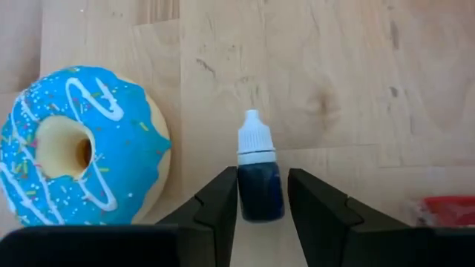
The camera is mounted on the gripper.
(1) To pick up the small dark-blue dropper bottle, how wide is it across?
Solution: That'd be about 1.5 cm.
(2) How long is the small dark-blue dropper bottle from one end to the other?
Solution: It comes to about 4.8 cm.
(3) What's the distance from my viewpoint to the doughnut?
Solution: Around 10.6 cm.
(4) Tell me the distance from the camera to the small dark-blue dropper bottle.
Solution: 9.7 cm or so.
